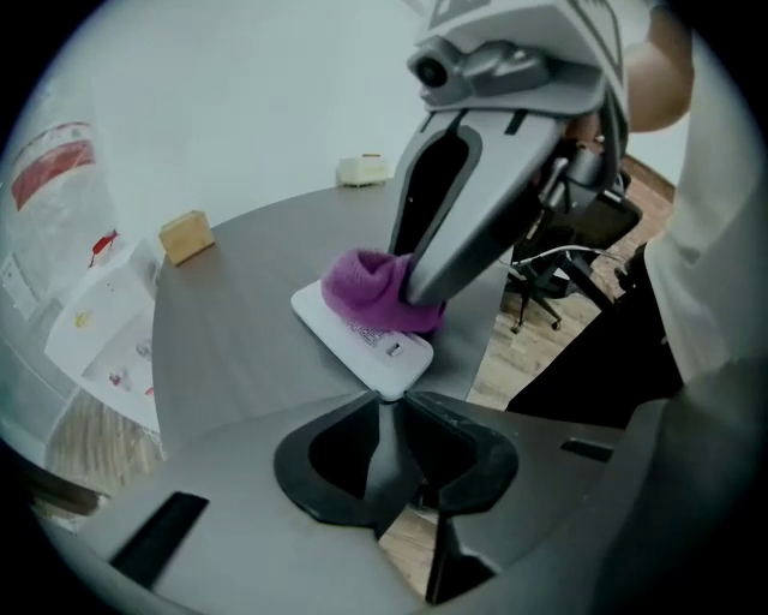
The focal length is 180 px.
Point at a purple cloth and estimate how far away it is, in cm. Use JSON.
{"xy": [361, 287], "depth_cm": 9.2}
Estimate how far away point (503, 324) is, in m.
1.116
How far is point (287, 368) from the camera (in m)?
0.120
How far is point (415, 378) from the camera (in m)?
0.114
